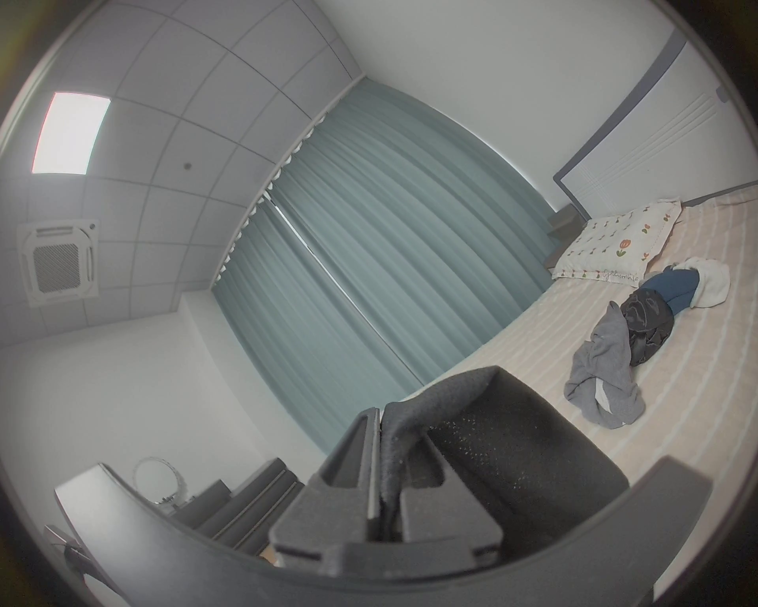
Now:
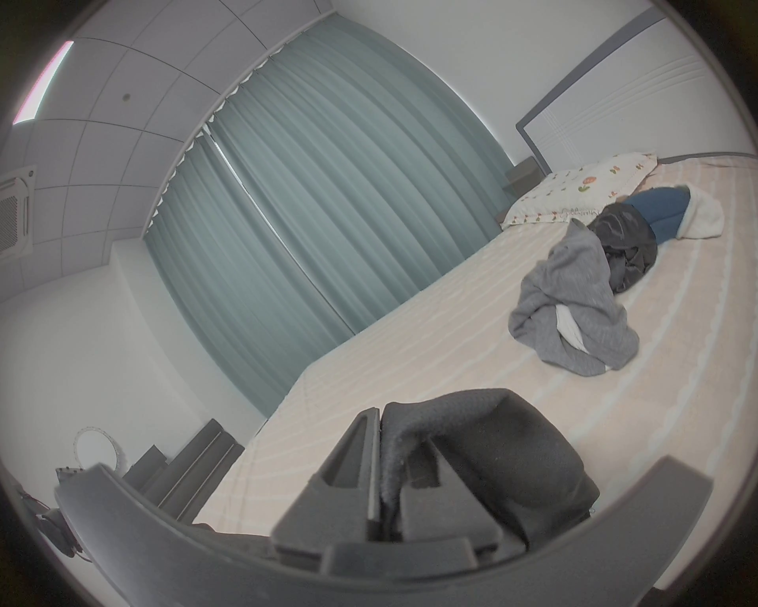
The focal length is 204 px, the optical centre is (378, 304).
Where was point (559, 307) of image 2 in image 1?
[597, 381]
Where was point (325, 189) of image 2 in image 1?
[387, 253]
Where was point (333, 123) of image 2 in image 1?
[387, 192]
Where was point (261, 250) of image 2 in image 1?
[331, 308]
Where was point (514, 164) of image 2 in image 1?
[555, 210]
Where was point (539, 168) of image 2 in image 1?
[579, 214]
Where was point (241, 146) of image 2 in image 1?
[304, 214]
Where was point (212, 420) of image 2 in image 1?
[277, 459]
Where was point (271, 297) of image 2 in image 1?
[341, 350]
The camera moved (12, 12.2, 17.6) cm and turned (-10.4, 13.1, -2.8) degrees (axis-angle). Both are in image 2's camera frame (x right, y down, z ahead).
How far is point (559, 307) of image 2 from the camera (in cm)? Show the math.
Match in image 1: (597, 381)
Lens distortion: too large to triangulate
Depth ≈ 24.4 cm
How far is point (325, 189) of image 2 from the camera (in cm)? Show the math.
Match in image 1: (387, 253)
Lens distortion: too large to triangulate
Depth ≈ 129.8 cm
